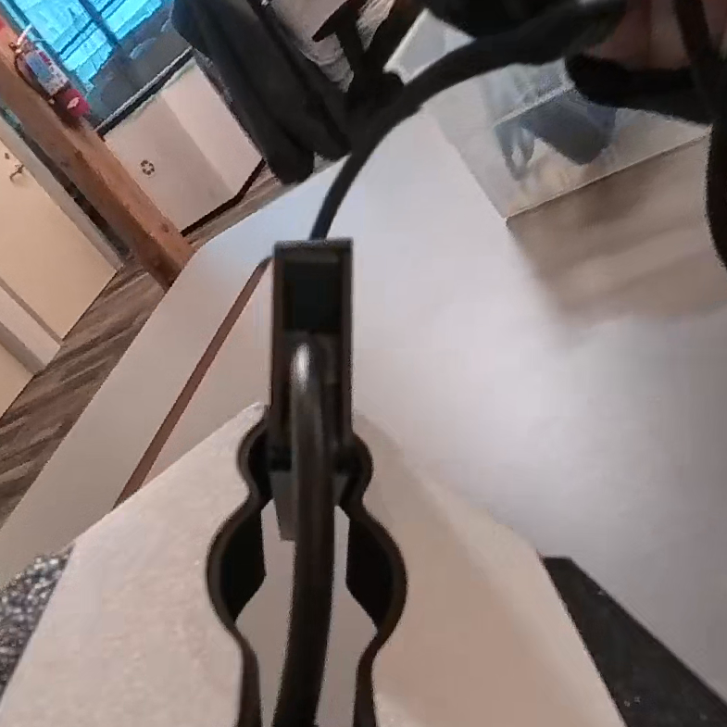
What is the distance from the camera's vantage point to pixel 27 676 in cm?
7.0

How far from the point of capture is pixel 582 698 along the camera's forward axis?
73 millimetres

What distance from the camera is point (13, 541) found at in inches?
19.98

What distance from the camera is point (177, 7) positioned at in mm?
2155

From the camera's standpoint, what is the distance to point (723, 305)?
0.915ft

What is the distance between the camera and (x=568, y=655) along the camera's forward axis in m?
0.08

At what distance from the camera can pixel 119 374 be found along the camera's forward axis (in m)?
0.66

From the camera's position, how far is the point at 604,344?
0.30m
